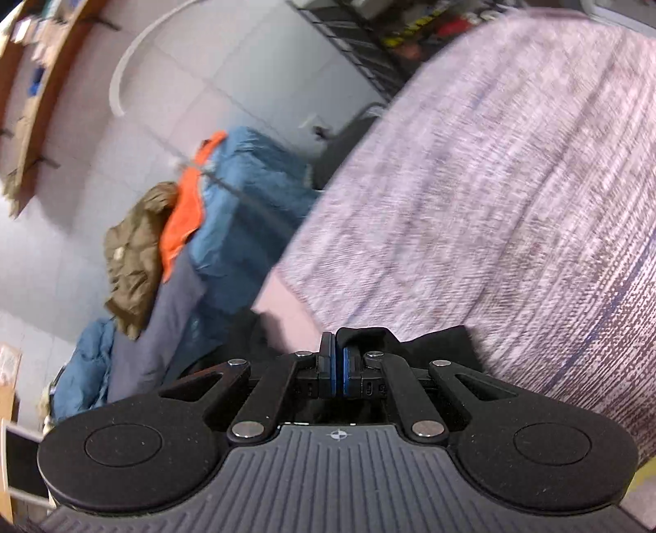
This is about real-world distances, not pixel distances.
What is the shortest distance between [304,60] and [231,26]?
296 mm

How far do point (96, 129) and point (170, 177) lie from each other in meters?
0.415

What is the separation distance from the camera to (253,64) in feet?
2.839

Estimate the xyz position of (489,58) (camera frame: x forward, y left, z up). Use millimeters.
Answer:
(212, -141, 205)

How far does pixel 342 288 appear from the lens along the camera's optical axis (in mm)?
314

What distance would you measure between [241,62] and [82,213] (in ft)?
3.344

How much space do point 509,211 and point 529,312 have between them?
0.219ft

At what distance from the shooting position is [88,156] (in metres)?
0.902

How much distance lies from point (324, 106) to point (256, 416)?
47.11 inches

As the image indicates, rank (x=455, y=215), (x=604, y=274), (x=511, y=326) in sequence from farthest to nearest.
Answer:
(x=455, y=215), (x=511, y=326), (x=604, y=274)

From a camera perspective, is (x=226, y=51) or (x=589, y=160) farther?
(x=226, y=51)

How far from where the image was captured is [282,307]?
38.6 centimetres

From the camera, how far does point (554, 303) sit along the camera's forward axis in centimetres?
15.1

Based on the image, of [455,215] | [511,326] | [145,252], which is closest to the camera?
[511,326]

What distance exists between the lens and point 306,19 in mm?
752

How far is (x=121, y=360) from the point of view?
1.169m

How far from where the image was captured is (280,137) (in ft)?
3.655

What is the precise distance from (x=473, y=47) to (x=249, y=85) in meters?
0.946

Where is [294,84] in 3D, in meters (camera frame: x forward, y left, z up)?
(0.962, 0.162, 0.696)

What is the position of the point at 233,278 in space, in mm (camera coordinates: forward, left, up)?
(692, 247, -5)

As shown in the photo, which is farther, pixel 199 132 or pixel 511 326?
pixel 199 132

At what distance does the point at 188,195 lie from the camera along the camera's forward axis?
72.9 centimetres

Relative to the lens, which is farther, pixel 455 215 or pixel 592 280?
pixel 455 215
